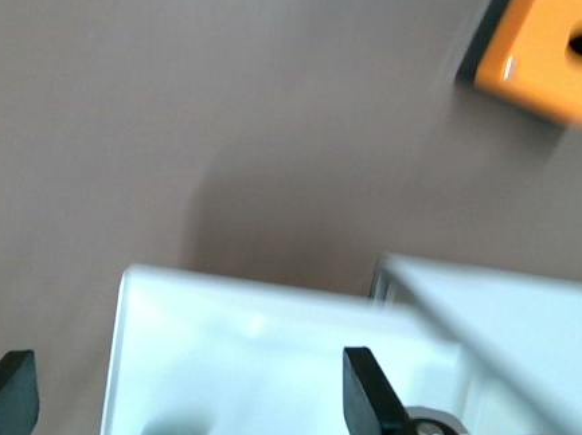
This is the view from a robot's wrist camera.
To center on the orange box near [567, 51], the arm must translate right.
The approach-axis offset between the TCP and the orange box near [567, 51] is 15.3 cm.
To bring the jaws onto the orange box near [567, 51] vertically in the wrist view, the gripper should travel 11.2 cm up.
